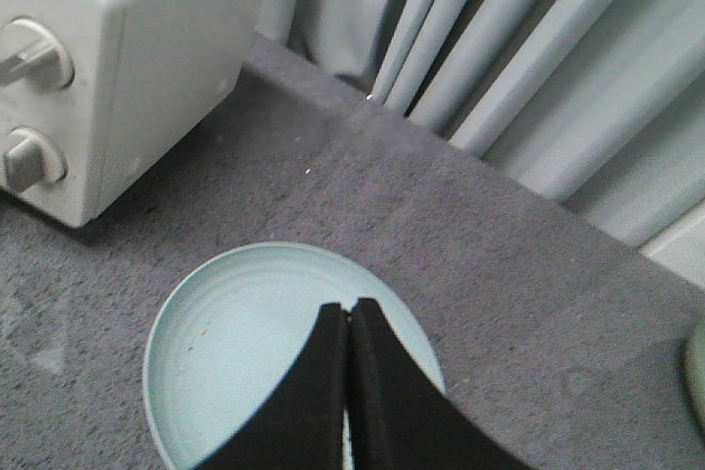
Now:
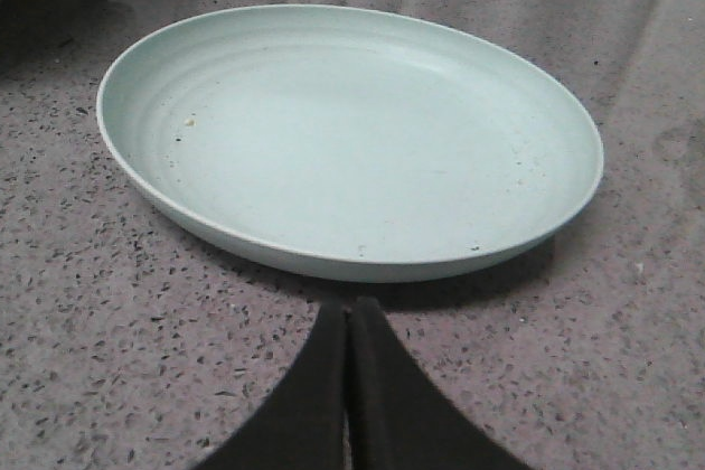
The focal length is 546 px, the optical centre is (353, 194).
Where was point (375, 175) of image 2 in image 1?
hidden
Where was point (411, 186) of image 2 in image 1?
hidden
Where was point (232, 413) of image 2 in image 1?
out of view
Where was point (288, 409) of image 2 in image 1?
on the gripper
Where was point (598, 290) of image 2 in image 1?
out of view
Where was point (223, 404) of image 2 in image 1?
out of view
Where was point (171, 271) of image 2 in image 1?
[148, 469]
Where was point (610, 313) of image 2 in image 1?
out of view
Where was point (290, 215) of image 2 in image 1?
hidden
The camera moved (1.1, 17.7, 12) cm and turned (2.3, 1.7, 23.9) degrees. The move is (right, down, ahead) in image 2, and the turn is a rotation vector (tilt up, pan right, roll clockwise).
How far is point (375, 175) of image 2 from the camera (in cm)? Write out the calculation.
Same point in image 1: hidden, so can't triangulate
Depth ≈ 23.4 cm
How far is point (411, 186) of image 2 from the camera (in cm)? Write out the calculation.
Same point in image 1: hidden, so can't triangulate
Depth ≈ 23.0 cm
